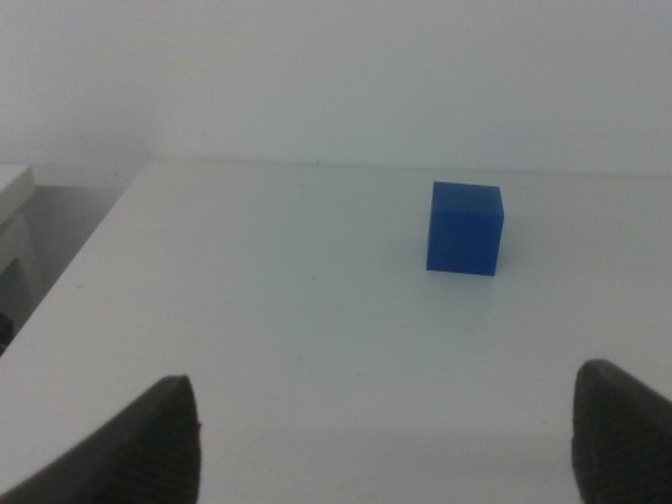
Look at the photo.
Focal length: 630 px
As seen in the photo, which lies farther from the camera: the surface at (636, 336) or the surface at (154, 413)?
The surface at (636, 336)
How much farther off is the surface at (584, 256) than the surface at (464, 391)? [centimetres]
12.8 cm
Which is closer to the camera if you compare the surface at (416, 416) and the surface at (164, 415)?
The surface at (164, 415)
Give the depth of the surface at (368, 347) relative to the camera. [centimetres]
39.3 cm
